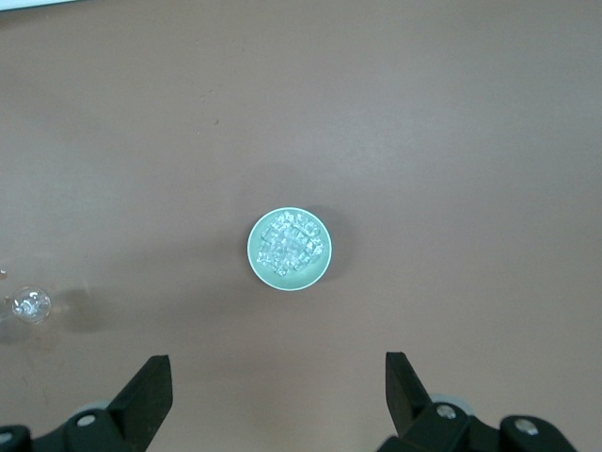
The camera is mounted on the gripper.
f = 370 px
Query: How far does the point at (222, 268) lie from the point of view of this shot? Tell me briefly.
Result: 0.64 m or so.
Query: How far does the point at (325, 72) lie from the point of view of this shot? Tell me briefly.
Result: 0.60 m or so.
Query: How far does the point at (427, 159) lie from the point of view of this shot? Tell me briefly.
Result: 0.61 m or so.
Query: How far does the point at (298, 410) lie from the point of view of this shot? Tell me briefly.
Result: 0.67 m or so.
